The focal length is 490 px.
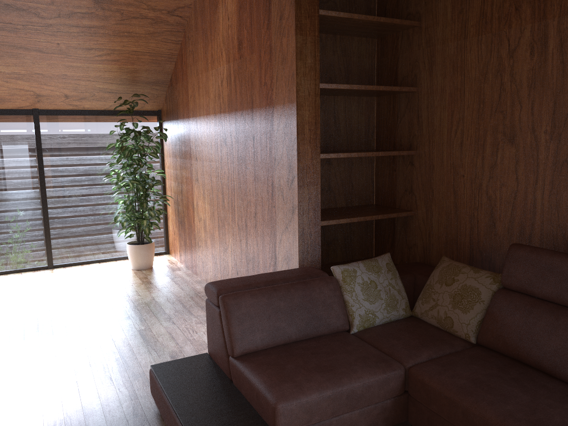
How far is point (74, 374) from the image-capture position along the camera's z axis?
2673 mm

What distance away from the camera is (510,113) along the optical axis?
2.43m

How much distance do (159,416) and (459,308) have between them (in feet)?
4.85

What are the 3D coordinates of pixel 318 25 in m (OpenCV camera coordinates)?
(0.14, -1.01, 2.60)

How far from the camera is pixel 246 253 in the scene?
11.2ft

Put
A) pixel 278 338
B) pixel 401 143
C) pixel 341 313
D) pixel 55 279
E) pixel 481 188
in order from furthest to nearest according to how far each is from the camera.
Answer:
pixel 55 279 > pixel 401 143 > pixel 481 188 > pixel 341 313 > pixel 278 338

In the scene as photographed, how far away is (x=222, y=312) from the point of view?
2221 mm

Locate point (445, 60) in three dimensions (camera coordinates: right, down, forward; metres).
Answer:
(0.86, -0.88, 2.77)

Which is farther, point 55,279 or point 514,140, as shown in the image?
point 55,279

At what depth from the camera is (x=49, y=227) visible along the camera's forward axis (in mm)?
4834

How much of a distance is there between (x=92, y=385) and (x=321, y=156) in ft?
5.62

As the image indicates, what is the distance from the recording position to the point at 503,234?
8.28 feet

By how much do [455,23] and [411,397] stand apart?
1.95 meters

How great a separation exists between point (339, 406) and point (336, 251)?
154cm

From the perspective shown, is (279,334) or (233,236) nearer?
(279,334)

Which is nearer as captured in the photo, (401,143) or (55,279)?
(401,143)

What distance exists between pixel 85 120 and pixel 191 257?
5.75 feet

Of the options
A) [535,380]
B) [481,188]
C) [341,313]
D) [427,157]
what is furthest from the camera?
[427,157]

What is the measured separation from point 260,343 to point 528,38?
1880 mm

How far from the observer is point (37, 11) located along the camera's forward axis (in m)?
3.64

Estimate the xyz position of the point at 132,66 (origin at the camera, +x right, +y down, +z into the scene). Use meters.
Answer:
(-1.45, -1.35, 4.45)

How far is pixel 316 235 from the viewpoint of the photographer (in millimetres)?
2769

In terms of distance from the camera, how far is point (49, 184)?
4815 mm
